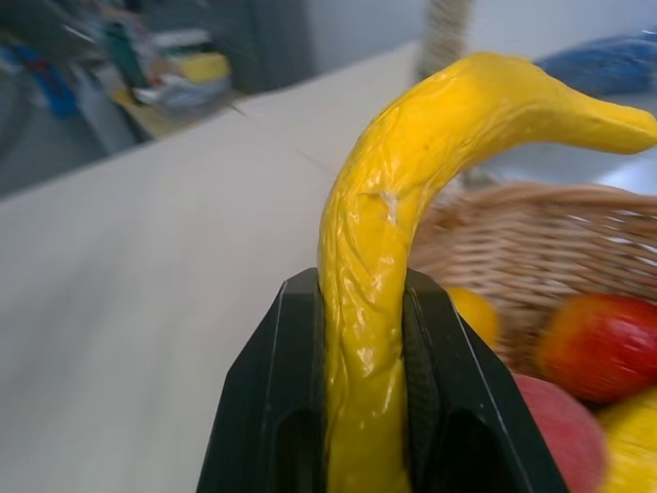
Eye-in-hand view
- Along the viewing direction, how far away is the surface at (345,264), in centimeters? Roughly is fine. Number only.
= 7
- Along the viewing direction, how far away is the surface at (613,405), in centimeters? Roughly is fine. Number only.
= 18
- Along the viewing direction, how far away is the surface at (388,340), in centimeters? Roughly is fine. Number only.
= 7
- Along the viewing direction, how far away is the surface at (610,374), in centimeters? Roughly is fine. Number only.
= 18
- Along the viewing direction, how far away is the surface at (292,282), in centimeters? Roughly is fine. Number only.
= 8
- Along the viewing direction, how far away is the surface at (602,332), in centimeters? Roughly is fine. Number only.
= 19
